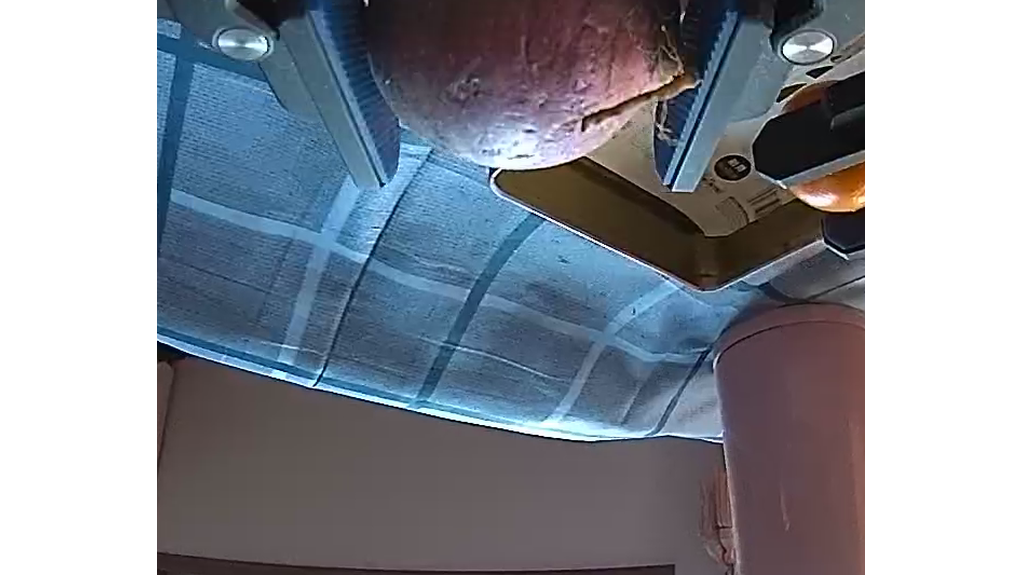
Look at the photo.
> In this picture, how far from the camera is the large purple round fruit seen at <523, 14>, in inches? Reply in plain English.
Estimated at 3.1 in.
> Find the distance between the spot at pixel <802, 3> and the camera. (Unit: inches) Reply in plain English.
Roughly 2.8 in.
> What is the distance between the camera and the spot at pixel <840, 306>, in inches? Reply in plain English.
Maybe 17.2 in.
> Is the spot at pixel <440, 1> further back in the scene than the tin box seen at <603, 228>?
nope
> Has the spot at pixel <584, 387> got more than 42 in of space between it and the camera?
nope
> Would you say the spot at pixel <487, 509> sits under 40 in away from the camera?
nope
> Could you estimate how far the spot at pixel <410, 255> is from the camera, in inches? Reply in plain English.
That's 15.4 in.
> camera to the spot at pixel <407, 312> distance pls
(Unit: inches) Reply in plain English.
Around 16.7 in.
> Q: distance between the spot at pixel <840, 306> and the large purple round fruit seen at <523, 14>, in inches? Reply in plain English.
About 17.0 in.
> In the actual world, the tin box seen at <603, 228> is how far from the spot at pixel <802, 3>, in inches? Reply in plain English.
9.6 in or so.
